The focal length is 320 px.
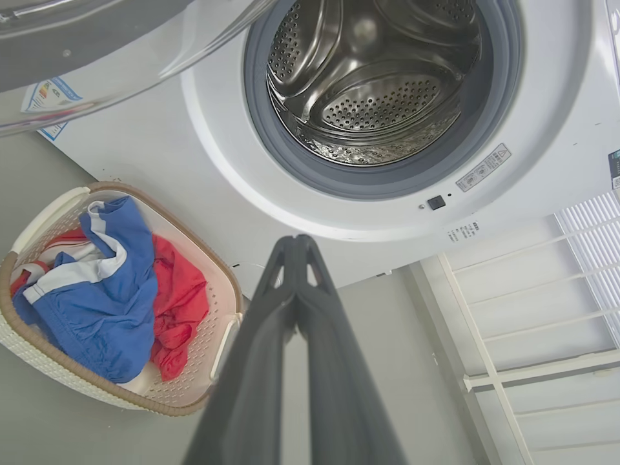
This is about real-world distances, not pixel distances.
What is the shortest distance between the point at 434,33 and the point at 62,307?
0.818 metres

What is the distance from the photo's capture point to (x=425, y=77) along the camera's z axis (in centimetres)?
74.8

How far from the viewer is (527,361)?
170.7cm

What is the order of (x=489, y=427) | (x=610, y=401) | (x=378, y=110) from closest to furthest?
(x=378, y=110) → (x=610, y=401) → (x=489, y=427)

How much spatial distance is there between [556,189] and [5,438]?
782 mm

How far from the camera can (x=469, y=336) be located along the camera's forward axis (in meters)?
1.887

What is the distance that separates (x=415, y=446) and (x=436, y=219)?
1047 millimetres

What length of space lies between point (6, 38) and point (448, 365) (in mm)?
2096

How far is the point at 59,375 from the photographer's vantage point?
36.1cm

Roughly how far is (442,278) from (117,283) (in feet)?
6.146

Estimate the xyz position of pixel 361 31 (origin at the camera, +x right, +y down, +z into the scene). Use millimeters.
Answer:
(114, -447, 680)

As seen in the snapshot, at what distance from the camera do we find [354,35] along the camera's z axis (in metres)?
0.683

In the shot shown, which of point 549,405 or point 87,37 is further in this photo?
point 549,405

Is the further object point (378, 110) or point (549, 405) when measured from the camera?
point (549, 405)

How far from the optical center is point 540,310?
5.491ft

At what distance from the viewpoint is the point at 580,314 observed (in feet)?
5.159

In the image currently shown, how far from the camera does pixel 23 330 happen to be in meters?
0.292

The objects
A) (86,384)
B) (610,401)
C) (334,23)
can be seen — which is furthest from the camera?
(610,401)

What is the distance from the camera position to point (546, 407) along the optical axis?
1.651 m

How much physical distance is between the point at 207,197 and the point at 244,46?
24.5 cm

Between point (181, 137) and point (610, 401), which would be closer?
point (181, 137)

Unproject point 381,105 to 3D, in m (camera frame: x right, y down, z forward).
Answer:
(0.181, -0.326, 0.799)

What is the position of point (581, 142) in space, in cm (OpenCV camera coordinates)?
(34.8, -11.6, 39.1)
